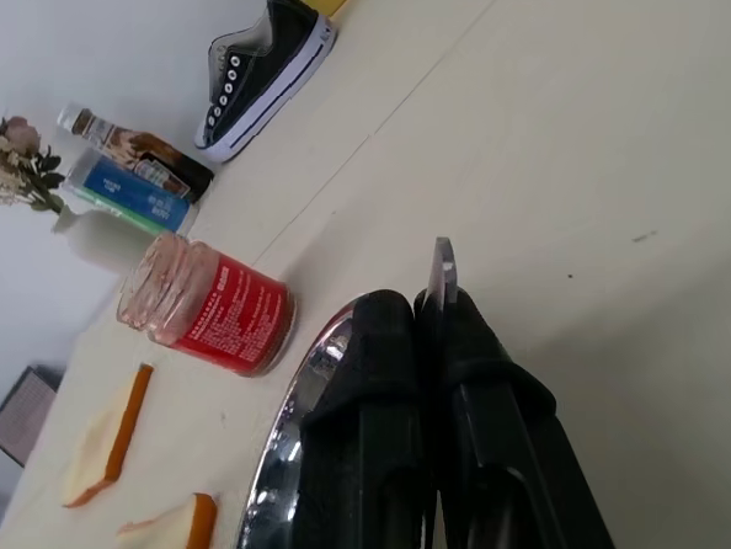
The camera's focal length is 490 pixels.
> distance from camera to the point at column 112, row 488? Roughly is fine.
39cm
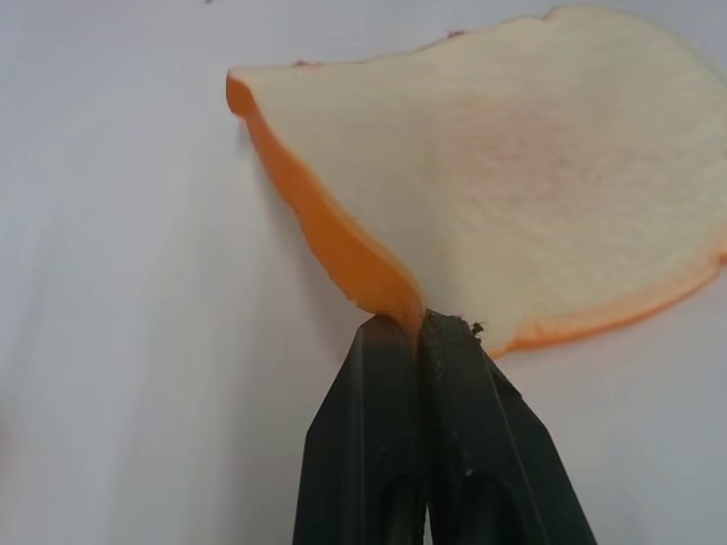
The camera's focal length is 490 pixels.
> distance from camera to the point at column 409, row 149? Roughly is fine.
13cm
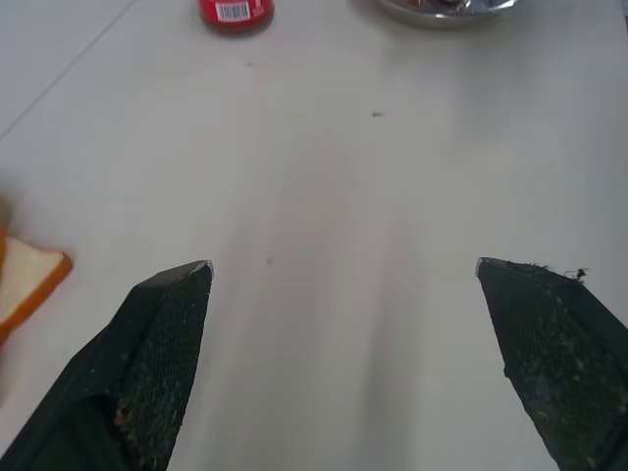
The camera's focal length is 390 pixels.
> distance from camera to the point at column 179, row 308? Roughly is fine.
8cm
